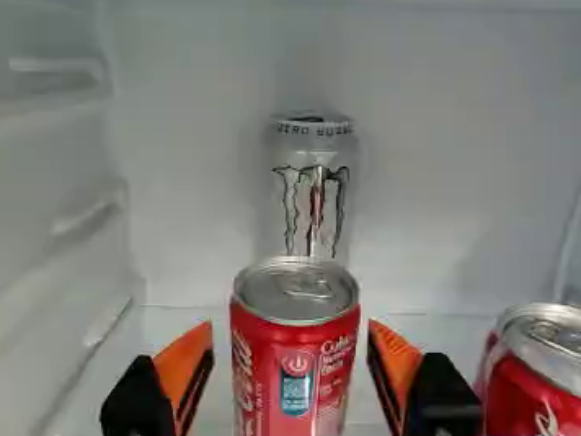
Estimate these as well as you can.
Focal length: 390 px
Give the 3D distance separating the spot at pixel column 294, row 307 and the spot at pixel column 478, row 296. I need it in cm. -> 25.4 cm
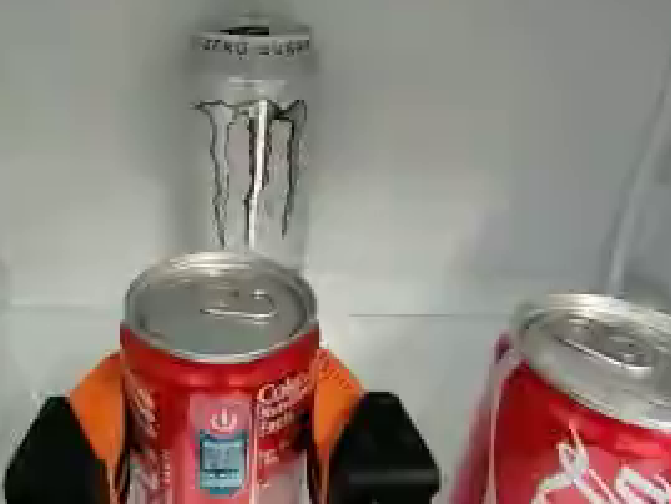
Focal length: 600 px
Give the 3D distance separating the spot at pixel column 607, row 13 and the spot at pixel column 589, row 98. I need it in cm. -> 4.1 cm
